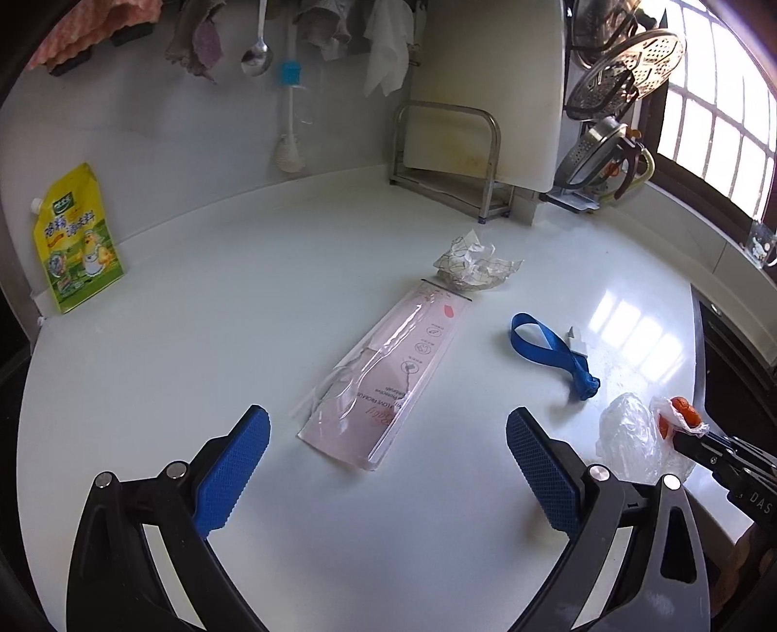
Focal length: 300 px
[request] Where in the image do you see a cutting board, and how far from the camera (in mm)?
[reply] [466, 161], 386 mm
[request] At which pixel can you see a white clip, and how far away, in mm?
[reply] [577, 343], 223 mm
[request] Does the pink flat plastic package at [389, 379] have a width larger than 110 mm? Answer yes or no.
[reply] No.
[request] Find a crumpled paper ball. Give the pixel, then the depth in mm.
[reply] [469, 263], 232 mm
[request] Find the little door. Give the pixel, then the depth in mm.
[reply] Not in view.
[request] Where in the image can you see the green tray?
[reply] Not in view.
